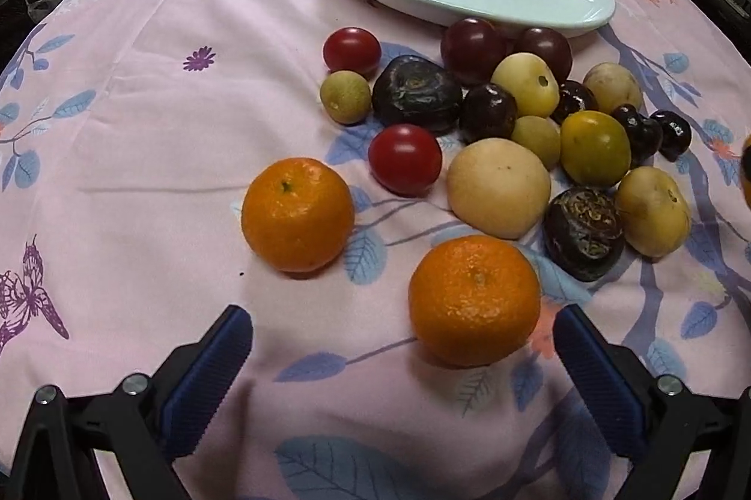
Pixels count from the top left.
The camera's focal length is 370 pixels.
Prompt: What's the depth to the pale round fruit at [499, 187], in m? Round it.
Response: It's about 0.14m away.

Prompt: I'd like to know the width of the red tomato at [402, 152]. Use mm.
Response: Maybe 31mm.

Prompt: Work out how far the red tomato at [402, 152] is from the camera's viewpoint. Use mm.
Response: Somewhere near 153mm.

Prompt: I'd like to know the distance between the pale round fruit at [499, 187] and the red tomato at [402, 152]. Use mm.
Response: It comes to 42mm.

